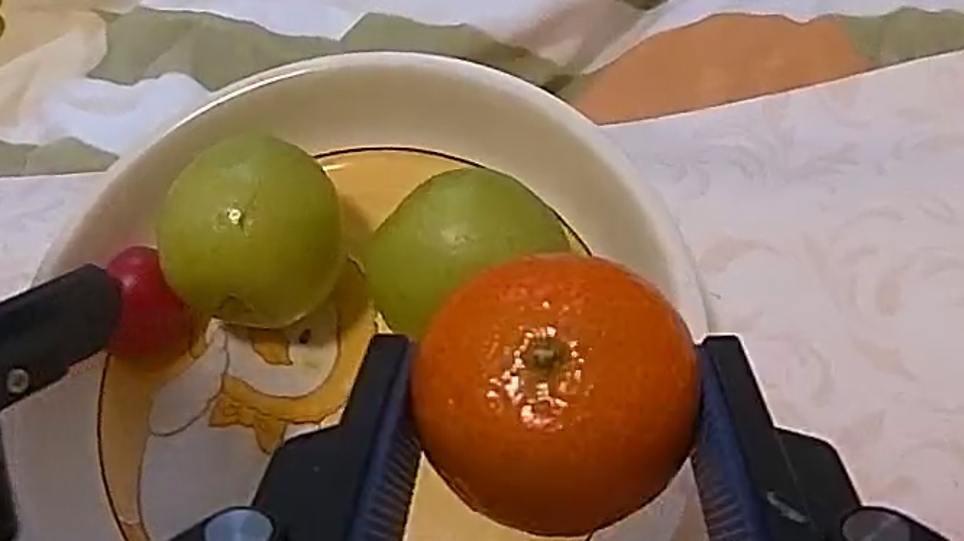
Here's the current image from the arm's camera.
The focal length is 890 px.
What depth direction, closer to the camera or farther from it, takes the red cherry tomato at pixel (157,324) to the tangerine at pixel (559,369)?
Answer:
closer
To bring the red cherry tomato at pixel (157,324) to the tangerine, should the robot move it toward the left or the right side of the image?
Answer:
right
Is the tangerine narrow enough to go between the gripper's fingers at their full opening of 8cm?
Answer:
yep
